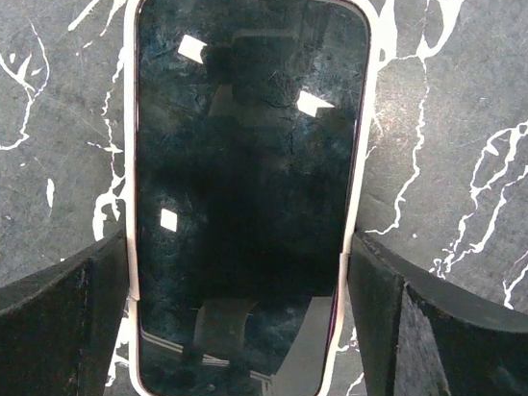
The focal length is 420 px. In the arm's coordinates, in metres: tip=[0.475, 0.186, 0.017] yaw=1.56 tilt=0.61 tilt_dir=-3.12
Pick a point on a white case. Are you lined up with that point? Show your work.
White case: at (132, 148)
Where the gripper would land, going straight down: (239, 240)
Offset right in the picture ≈ -0.032 m
Offset up in the picture ≈ 0.035 m
Picture right, in the arm's axes = (cos(yaw), sin(yaw)) = (cos(1.56), sin(1.56)) = (0.011, 1.000)
Picture up, in the arm's axes = (-sin(yaw), cos(yaw)) = (-1.000, 0.011)
Move = offset right * picture right + offset up * picture up = -0.032 * (0.011, 1.000) + 0.035 * (-1.000, 0.011) = (-0.035, -0.032) m
New position = tip + move = (0.475, 0.186) + (-0.035, -0.032) = (0.440, 0.154) m
Length of the move = sqrt((-0.035)^2 + (-0.032)^2) = 0.047 m
Lined up (within 0.02 m)? 0.047 >= 0.02, so no
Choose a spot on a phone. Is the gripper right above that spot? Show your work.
Phone: at (247, 186)
Where the gripper would land, going straight down: (239, 240)
Offset right in the picture ≈ 0.004 m
Offset up in the picture ≈ 0.022 m
Picture right, in the arm's axes = (cos(yaw), sin(yaw)) = (cos(1.56), sin(1.56)) = (0.011, 1.000)
Picture up, in the arm's axes = (-sin(yaw), cos(yaw)) = (-1.000, 0.011)
Move = offset right * picture right + offset up * picture up = 0.004 * (0.011, 1.000) + 0.022 * (-1.000, 0.011) = (-0.022, 0.004) m
New position = tip + move = (0.475, 0.186) + (-0.022, 0.004) = (0.453, 0.190) m
Length of the move = sqrt((-0.022)^2 + 0.004^2) = 0.022 m
Lined up (within 0.02 m)? 0.022 >= 0.02, so no
